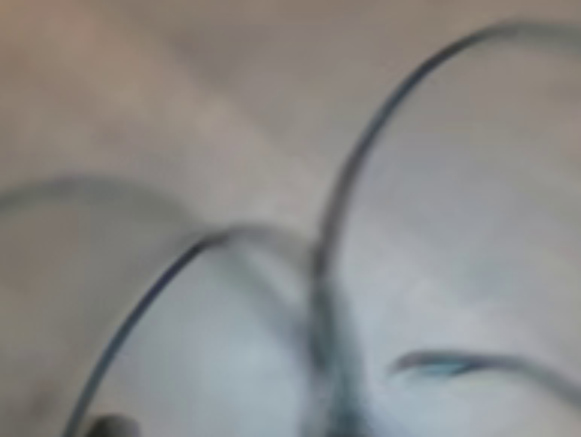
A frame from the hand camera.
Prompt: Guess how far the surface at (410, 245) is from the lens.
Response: Around 18.3 in.

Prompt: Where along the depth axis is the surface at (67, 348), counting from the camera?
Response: Around 17.0 in.

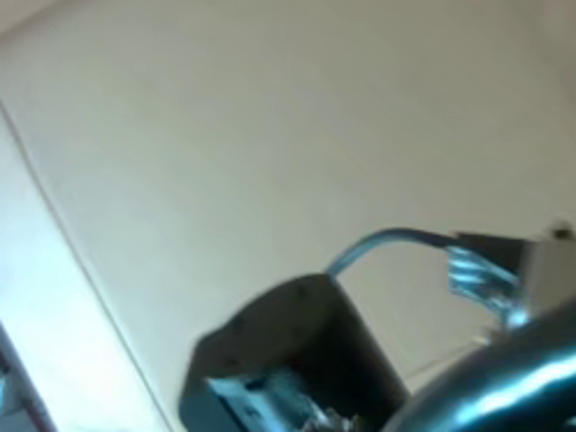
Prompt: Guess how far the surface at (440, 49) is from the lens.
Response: Around 34.7 in.

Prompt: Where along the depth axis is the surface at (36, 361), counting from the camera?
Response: Around 41.2 in.

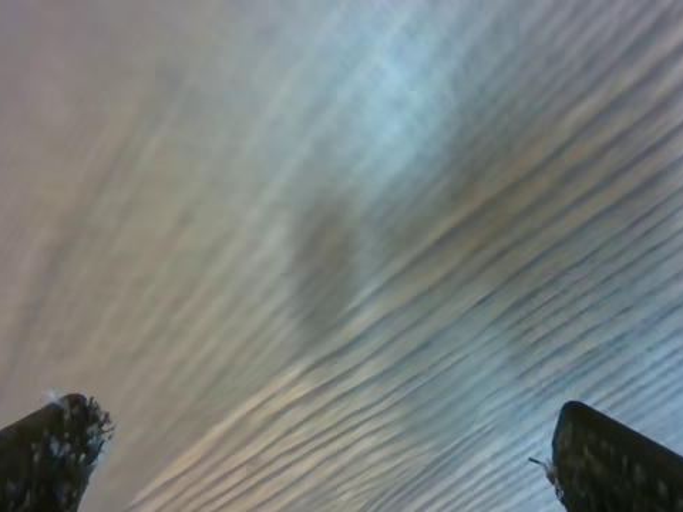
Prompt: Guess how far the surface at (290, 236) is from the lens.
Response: Around 7.3 in.

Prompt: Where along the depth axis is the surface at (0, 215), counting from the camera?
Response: Around 8.8 in.

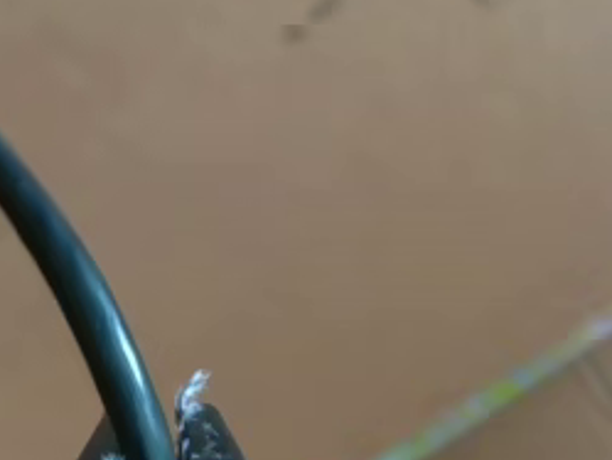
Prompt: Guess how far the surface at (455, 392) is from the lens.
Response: Around 38.6 in.

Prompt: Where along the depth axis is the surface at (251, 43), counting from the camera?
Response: Around 18.8 in.

